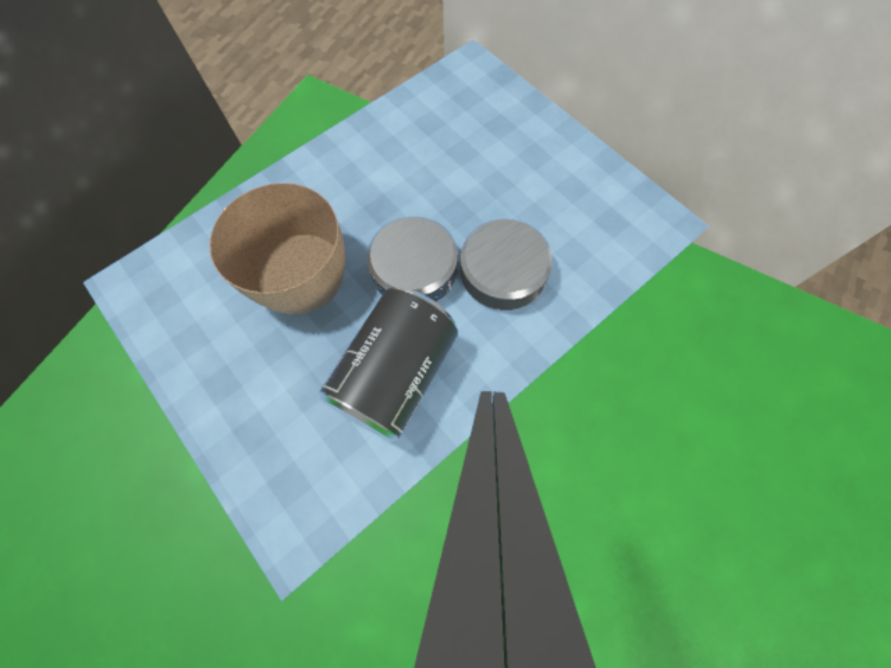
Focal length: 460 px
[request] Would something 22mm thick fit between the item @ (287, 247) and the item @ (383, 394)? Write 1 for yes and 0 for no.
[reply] 1
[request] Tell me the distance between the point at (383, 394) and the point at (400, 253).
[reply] 145mm
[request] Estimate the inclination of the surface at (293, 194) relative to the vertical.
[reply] 3 deg
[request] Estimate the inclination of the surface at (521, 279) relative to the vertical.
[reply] 90 deg
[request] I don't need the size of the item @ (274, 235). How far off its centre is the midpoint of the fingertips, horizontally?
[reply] 244mm
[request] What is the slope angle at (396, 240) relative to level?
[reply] 0 deg
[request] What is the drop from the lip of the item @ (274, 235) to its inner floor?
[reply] 66mm
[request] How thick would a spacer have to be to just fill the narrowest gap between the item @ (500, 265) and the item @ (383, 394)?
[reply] 43mm
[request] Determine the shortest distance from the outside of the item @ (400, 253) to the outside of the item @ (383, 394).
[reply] 5mm
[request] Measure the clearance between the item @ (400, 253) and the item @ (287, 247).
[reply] 20mm
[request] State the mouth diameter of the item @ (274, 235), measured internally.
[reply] 108mm
